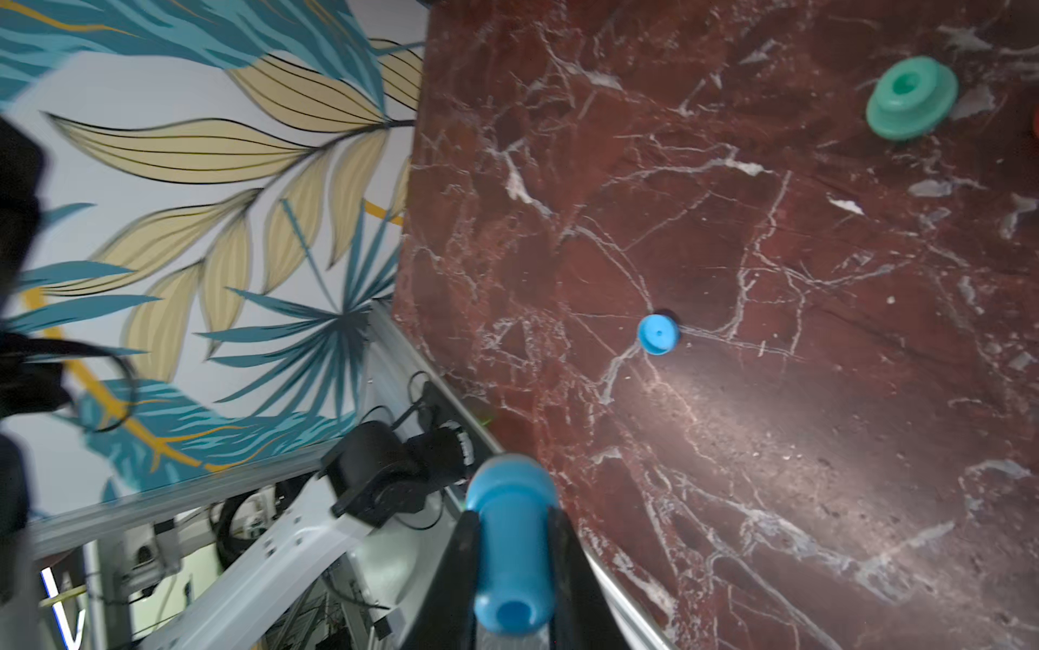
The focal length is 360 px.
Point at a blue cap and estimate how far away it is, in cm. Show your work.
Location: (658, 330)
Edges: (658, 314), (658, 355)
Apparent size = 355 - 314 = 41 px
Physical size: about 2.7 cm
Distance from the camera = focal length * physical size / apparent size = 360 * 2.7 / 41 = 23.7 cm
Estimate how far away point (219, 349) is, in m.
0.527
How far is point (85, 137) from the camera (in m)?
0.364
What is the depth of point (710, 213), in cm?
23.1
